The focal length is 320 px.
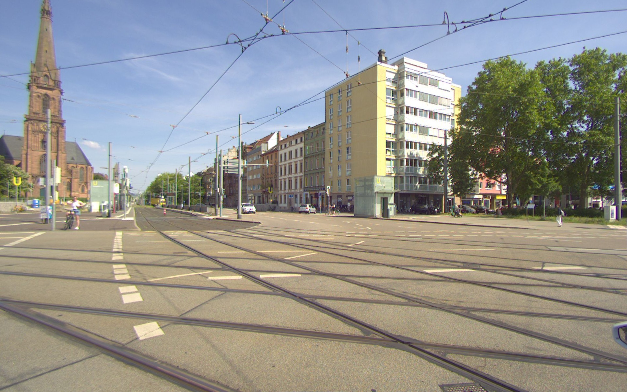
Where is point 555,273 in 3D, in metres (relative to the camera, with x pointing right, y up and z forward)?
(5.29, -1.59, 7.10)

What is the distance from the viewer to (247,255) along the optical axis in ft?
31.5

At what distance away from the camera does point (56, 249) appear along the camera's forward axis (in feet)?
35.6

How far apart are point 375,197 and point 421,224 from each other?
464 inches

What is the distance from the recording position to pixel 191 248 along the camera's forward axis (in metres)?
11.0

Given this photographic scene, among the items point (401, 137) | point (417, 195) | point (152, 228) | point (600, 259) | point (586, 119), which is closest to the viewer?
point (600, 259)

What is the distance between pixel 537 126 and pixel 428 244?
33640 mm

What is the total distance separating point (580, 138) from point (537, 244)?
35174mm

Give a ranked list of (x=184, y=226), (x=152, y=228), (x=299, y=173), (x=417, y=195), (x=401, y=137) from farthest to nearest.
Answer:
(x=299, y=173)
(x=417, y=195)
(x=401, y=137)
(x=184, y=226)
(x=152, y=228)

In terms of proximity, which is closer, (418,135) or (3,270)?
(3,270)

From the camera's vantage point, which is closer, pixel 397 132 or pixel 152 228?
pixel 152 228

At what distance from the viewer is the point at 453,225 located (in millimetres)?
20749

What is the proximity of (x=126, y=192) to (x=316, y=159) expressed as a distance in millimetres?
41617

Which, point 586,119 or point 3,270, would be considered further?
point 586,119

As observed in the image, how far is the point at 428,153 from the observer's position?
154ft

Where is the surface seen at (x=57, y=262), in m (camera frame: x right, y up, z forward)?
(-6.82, -1.62, 8.49)

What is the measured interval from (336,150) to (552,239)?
1897 inches

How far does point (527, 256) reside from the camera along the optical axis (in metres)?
9.24

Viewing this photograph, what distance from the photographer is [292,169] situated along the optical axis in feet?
250

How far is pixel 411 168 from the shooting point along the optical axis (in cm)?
5233

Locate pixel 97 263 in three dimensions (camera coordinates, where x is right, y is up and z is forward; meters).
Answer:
(-5.63, -1.62, 8.28)

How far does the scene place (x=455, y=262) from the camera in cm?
838

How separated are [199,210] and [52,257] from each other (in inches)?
1515
